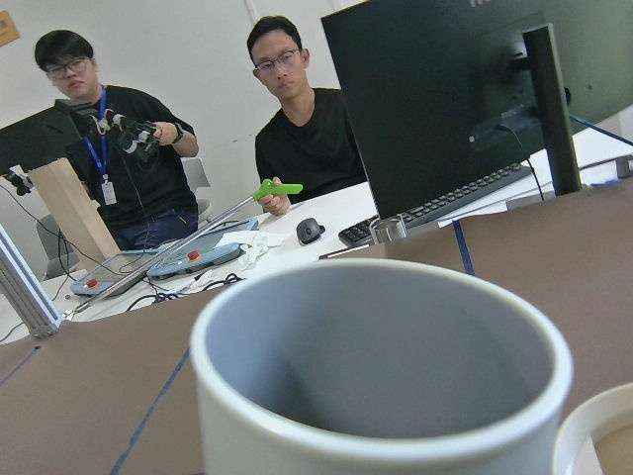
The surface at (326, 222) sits 1210 millimetres from the camera.
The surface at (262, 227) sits 1356 millimetres from the camera.
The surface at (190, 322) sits 733 millimetres from the camera.
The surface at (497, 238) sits 625 millimetres from the camera.
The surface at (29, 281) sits 847 millimetres from the camera.
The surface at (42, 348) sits 860 millimetres from the camera.
